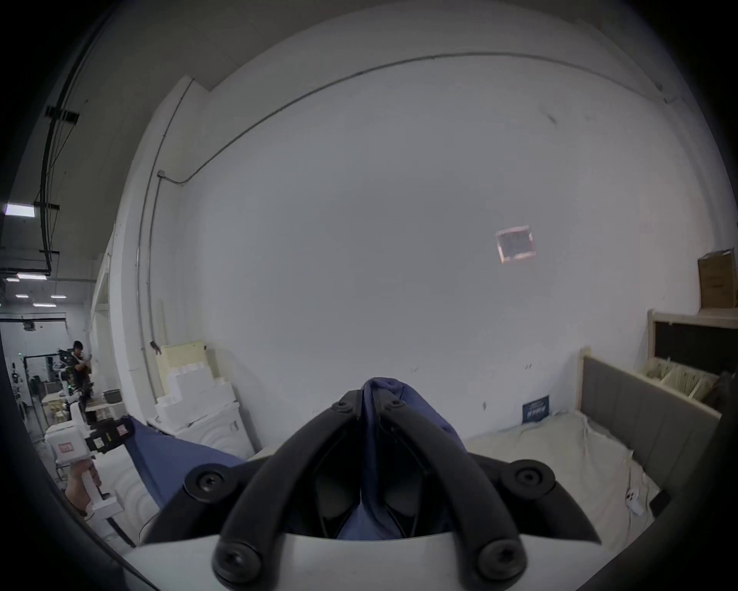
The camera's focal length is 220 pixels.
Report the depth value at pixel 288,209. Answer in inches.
51.1 in from the camera.
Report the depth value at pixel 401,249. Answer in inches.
44.1 in from the camera.
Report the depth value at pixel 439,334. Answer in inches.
41.7 in from the camera.
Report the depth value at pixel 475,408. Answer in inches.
38.9 in from the camera.
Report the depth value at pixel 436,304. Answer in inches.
42.1 in from the camera.
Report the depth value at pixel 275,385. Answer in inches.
51.2 in from the camera.
